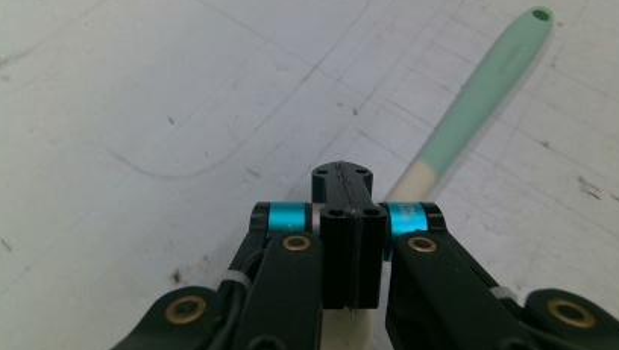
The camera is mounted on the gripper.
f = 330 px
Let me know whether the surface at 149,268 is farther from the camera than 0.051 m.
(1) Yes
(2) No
1
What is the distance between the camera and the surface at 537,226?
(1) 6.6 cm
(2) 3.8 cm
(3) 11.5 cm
3
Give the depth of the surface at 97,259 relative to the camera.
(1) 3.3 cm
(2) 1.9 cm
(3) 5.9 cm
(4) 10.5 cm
4
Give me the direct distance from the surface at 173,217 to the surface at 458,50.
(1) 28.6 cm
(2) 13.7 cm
2
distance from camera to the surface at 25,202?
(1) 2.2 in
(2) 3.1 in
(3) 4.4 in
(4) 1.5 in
3
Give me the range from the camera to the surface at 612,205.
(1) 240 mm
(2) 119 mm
2
